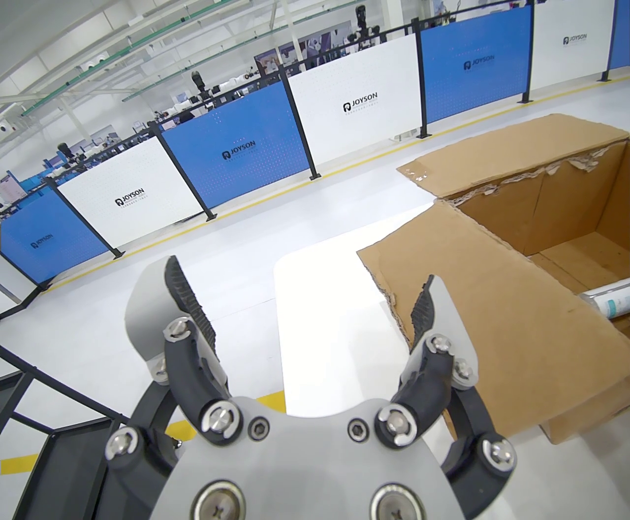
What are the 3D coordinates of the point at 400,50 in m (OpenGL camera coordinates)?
(0.940, 2.118, -2.196)

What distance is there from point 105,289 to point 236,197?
5.540ft

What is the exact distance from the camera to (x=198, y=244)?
2413 millimetres

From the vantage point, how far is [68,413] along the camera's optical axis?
1.270m

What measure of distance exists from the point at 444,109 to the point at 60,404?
168.41 inches

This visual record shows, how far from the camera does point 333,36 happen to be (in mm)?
5675

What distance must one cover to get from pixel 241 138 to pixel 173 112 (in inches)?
106.03

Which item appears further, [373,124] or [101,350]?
[373,124]

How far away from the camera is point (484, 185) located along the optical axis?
11.02 inches

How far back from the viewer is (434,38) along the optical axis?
7.060ft

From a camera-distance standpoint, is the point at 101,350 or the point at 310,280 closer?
the point at 310,280

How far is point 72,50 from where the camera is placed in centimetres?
533.7

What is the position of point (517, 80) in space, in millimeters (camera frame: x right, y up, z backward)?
(2458, 2144, -2462)

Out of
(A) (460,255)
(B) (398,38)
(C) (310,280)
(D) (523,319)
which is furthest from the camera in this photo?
(B) (398,38)

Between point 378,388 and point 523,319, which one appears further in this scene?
point 378,388

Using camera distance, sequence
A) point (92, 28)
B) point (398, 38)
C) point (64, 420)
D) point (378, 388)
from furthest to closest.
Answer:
1. point (92, 28)
2. point (398, 38)
3. point (64, 420)
4. point (378, 388)

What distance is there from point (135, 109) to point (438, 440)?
8.605m

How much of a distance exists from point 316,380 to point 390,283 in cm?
17.7

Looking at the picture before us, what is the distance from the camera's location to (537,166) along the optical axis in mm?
270

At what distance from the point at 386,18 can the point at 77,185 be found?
370.6cm

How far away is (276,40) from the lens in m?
5.710

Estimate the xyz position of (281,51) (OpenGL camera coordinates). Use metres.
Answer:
(-0.623, 5.509, -5.835)

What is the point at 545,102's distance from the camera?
8.286 feet
